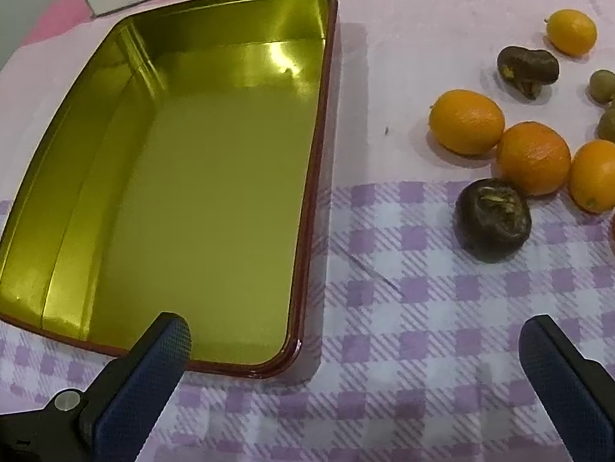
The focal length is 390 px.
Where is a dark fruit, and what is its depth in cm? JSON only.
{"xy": [491, 211], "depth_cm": 17.3}
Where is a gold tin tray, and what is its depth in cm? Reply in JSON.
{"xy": [169, 186], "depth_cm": 21.7}
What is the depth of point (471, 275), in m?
0.179
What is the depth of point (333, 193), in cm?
20.7
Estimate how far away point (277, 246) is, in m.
0.193
